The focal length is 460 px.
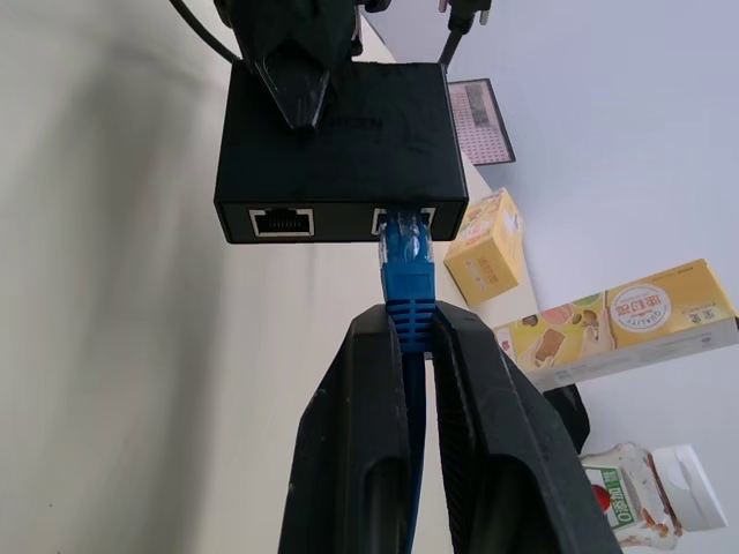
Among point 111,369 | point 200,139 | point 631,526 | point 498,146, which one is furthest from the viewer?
point 498,146

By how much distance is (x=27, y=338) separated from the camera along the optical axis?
138 millimetres

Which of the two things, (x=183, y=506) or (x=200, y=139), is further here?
(x=200, y=139)

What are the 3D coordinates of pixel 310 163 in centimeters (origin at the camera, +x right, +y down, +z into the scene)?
(-1.4, -2.9, 11.5)

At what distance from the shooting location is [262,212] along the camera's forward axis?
11.4 centimetres

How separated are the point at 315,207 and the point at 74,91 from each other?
5.69 inches

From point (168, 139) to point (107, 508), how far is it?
163 mm

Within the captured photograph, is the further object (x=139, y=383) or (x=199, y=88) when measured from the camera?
(x=199, y=88)

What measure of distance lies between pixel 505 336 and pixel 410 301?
1.315 ft

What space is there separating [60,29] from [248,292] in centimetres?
14.0

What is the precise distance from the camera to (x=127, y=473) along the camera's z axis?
0.481 feet

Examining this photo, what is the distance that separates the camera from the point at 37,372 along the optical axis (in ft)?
0.45

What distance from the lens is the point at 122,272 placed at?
0.17 meters

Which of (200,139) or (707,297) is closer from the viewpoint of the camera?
(200,139)

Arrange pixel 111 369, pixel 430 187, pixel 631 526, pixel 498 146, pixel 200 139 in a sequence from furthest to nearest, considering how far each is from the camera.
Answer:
pixel 498 146, pixel 631 526, pixel 200 139, pixel 111 369, pixel 430 187

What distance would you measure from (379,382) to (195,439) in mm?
132

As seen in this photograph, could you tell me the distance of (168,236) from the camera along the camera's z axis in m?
0.20

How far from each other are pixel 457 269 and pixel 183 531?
37.7 centimetres

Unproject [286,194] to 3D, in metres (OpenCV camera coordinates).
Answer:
(-0.019, -0.020, 0.111)

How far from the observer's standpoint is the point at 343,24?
12.0cm

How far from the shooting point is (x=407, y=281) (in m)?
0.10

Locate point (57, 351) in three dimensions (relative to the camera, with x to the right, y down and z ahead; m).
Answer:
(-0.098, 0.024, 0.144)

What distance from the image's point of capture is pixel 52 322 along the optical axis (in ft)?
0.48
